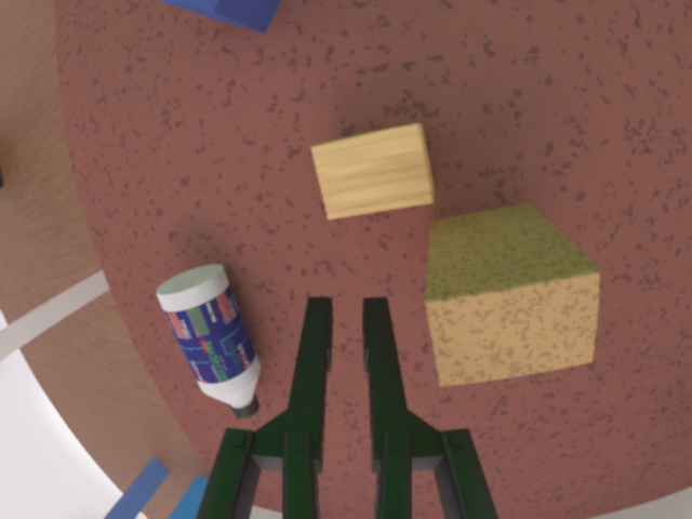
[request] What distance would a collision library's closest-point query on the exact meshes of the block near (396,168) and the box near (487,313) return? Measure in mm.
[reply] 21 millimetres.
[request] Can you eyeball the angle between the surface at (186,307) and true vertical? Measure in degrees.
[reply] 63°.
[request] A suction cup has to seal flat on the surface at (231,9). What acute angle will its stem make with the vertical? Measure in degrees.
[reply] 90°.
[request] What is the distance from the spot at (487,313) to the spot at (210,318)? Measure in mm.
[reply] 211 millimetres.
